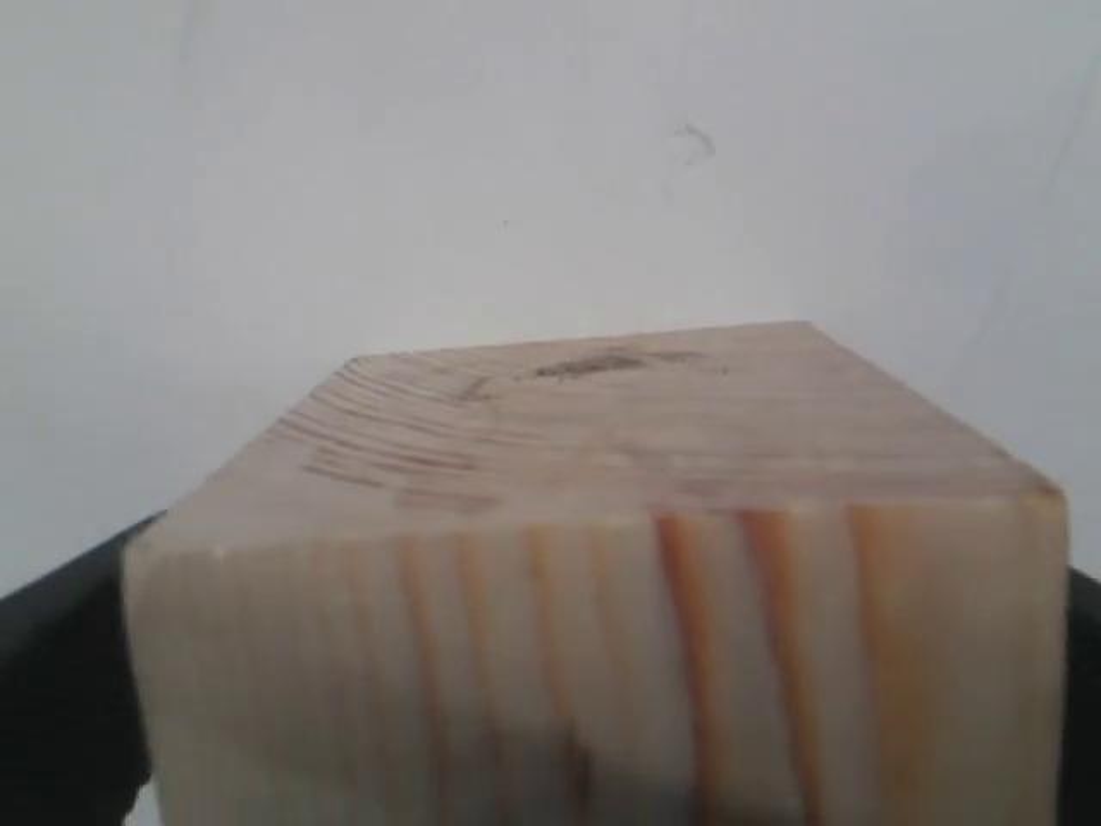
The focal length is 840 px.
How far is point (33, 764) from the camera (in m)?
0.081
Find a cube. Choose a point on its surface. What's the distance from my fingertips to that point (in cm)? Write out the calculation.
Where the fingertips would meet: pixel (559, 600), depth ~ 12.0 cm
Cube: pixel (602, 570), depth ~ 7.2 cm
Forward = object depth - fingertip depth = 7.2 - 12.0 = -4.8 cm
Right of the fingertips ~ 0.3 cm
Down from the fingertips ~ -1.5 cm
Straight-line distance = sqrt(forward**2 + right**2 + down**2) = sqrt((-4.8)**2 + 0.3**2 + (-1.5)**2) = 5.0 cm
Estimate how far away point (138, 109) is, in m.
0.134
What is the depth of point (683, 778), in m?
0.076
